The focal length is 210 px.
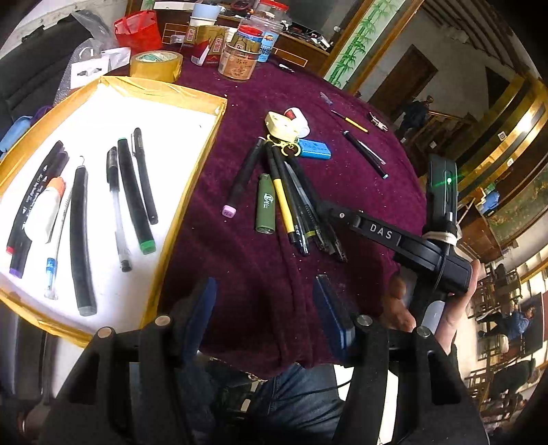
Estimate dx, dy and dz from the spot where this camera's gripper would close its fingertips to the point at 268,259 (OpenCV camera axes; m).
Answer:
(0.005, 0.000, 0.078)

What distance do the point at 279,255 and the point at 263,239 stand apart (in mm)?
22

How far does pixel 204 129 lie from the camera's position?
0.26m

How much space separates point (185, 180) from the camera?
8.11 inches

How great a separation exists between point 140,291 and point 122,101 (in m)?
0.28

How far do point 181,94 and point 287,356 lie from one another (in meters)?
0.35

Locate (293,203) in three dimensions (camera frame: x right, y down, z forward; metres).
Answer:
(0.034, -0.025, 0.237)

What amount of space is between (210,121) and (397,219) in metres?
0.38

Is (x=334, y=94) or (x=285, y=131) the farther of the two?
(x=334, y=94)

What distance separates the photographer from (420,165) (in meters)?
2.35

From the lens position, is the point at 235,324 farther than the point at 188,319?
Yes

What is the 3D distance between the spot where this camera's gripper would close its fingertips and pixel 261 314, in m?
0.07

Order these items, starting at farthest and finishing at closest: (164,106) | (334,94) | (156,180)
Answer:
(334,94), (164,106), (156,180)

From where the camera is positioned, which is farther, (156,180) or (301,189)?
(301,189)

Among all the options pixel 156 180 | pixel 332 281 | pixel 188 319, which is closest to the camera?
pixel 188 319

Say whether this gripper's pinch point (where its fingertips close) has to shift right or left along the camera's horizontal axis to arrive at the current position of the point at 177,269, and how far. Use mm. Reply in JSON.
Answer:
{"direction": "left", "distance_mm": 73}

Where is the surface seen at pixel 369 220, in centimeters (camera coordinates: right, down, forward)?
(8.4, -0.4, 15.2)

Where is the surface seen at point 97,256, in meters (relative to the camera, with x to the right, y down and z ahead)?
(-0.133, 0.025, 0.129)

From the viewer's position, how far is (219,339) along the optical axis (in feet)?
0.50

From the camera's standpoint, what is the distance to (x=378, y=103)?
378.3cm

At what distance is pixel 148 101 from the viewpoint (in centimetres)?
24.6

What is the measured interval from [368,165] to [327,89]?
1.384 ft

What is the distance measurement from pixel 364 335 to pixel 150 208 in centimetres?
17.8

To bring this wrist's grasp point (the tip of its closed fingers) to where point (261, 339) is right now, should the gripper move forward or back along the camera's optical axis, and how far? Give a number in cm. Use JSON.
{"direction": "forward", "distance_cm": 3.5}

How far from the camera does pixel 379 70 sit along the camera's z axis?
125.55 inches

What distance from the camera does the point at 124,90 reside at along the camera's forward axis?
223mm

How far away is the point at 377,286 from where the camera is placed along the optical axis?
24.8cm
